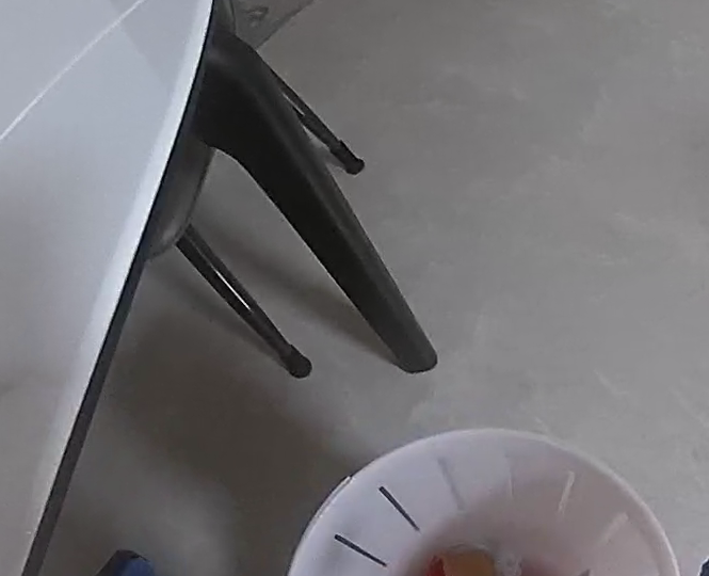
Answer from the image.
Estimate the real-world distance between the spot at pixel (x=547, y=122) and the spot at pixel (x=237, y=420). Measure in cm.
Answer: Around 78.6 cm
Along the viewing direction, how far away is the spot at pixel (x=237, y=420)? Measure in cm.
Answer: Around 105.9 cm
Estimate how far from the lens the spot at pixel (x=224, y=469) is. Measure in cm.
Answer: Around 102.3 cm
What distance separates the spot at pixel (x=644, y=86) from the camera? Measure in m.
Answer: Around 1.185 m
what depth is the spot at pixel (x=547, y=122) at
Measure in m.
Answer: Around 1.197 m
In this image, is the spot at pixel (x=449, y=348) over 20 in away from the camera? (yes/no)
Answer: Yes
